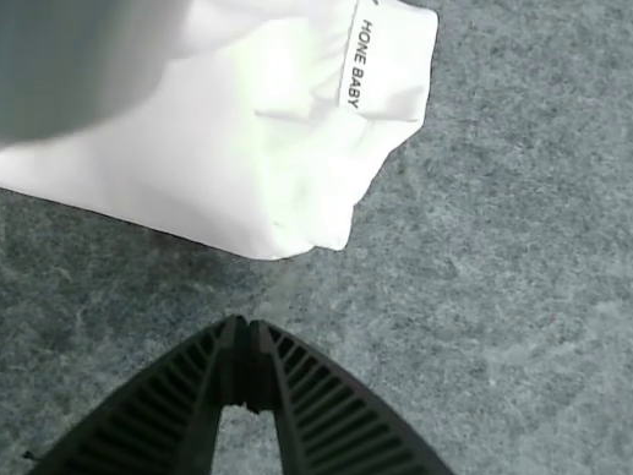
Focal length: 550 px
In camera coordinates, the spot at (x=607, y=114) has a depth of 208 mm.
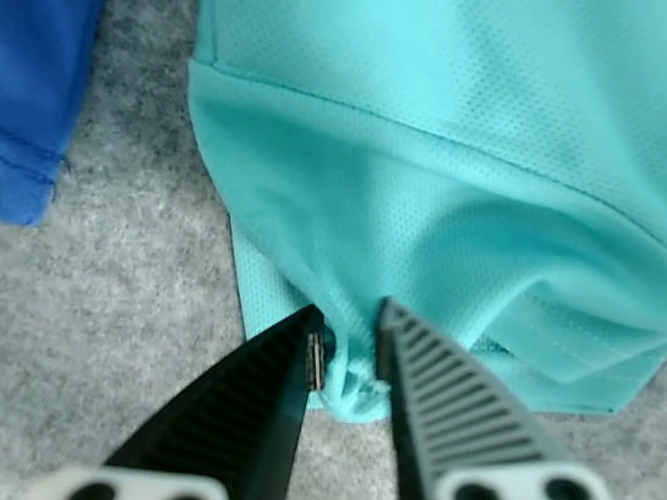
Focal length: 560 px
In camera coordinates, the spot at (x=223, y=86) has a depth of 115 mm.
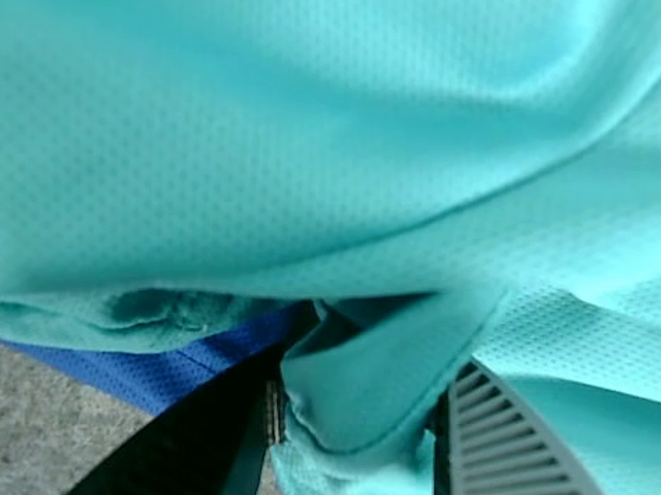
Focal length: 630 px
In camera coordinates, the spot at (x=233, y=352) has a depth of 128 mm.
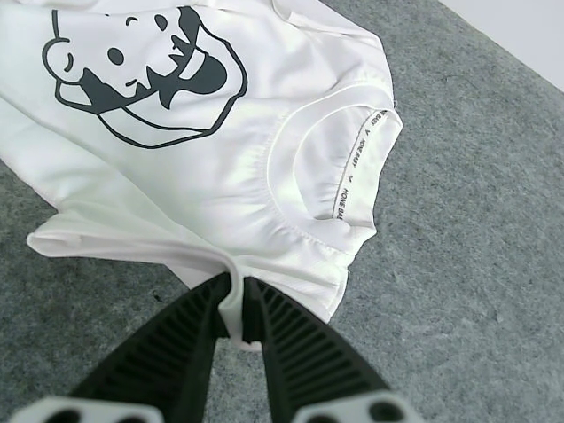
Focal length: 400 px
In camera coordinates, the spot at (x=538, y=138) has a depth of 347 mm.
